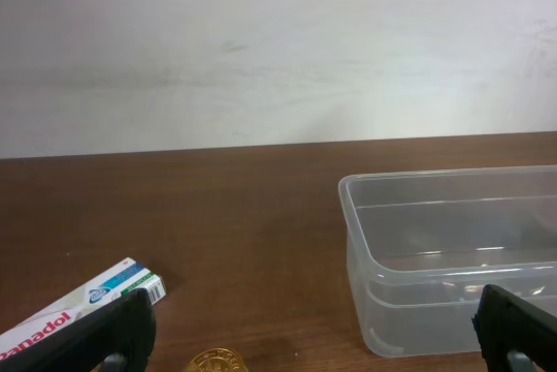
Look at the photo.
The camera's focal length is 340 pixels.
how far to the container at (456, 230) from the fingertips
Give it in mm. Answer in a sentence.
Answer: Measured from the fingertips, the container at (456, 230) is 290 millimetres away.
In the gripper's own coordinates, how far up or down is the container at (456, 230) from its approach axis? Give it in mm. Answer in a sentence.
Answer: The up/down move of the end effector in its own frame that lines it up with the container at (456, 230) is 122 millimetres down.
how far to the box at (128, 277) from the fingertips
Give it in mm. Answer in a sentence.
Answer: Measured from the fingertips, the box at (128, 277) is 273 millimetres away.
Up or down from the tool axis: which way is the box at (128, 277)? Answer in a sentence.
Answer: In the tool frame, the vertical direction toward the box at (128, 277) is down.
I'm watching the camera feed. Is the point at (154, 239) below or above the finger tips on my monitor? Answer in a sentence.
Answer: The point at (154, 239) appears above the finger tips in the picture.
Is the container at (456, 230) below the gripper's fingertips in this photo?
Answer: No.
